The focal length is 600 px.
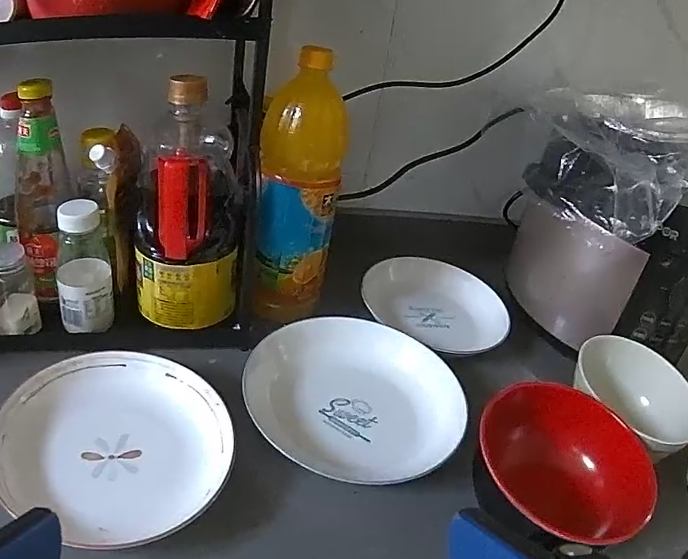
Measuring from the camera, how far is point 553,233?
0.64 m

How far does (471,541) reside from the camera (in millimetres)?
120

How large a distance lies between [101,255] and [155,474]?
222mm

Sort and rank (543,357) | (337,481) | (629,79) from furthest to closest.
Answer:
(629,79) > (543,357) > (337,481)

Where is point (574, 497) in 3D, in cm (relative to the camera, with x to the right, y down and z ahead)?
(21.1, 18.4, 47.5)

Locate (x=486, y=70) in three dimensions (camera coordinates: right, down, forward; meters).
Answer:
(0.173, -0.250, 0.661)

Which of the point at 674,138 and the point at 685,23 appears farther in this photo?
the point at 685,23

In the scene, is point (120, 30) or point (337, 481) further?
point (337, 481)

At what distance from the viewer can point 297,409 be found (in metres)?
0.52

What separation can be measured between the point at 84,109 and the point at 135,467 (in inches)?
15.79

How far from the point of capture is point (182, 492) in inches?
16.58

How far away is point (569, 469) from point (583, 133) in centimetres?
32.4

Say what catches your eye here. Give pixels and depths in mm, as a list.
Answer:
- flower plate (110, 446): 445 mm
- small plate (436, 305): 702 mm

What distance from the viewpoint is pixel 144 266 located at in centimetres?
52.5

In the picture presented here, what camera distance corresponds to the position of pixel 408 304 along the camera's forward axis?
2.271 ft

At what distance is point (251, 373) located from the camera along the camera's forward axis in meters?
0.51

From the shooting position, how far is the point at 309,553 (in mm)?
410

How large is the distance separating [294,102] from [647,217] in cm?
34.6
